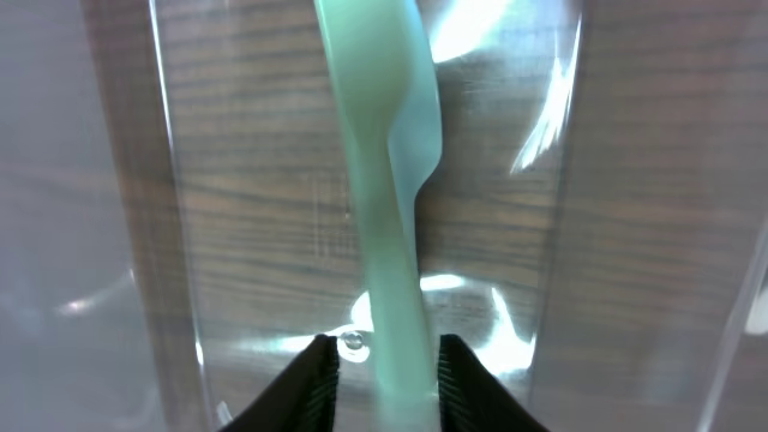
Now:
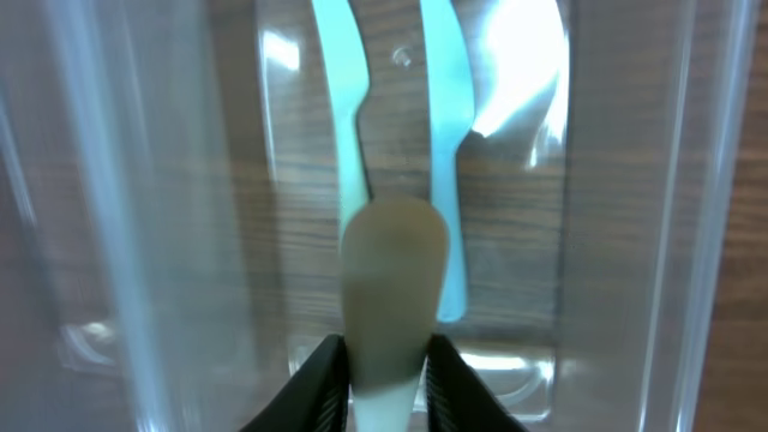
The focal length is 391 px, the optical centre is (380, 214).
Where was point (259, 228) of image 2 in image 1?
[163, 264]
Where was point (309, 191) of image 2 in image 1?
[226, 223]
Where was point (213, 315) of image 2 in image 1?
[108, 361]
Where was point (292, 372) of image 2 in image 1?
[209, 429]
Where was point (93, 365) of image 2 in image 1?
out of view
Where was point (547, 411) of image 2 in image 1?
out of view
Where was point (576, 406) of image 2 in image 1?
out of view
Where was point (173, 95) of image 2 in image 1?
[34, 82]
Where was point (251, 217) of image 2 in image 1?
[152, 250]
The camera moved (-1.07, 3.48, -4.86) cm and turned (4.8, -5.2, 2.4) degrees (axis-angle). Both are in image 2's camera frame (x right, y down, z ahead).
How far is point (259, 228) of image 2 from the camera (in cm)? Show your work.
In image 1: (163, 264)
Lens distortion: small
With the camera's turn undone = (163, 264) rotated by (-4.8, 5.2, -2.4) degrees = (207, 303)
Disparity in y = 303 - 228 = 75 px
Pixels from centre = 303 - 214 = 89 px
Depth = (focal length × move down - pixels from centre × move ahead) / disparity = (391 × 3.48 - 89 × (-4.86)) / 75 = (1360.68 - (-432.54)) / 75 = 1793.22 / 75 = 23.9 cm
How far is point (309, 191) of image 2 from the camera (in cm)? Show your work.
In image 1: (226, 223)
Lens distortion: small
With the camera's turn undone = (226, 223) rotated by (-4.8, 5.2, -2.4) degrees = (266, 261)
Disparity in y = 261 - 191 = 70 px
Pixels from centre = 261 - 214 = 47 px
Depth = (focal length × move down - pixels from centre × move ahead) / disparity = (391 × 3.48 - 47 × (-4.86)) / 70 = (1360.68 - (-228.42)) / 70 = 1589.1 / 70 = 22.7 cm
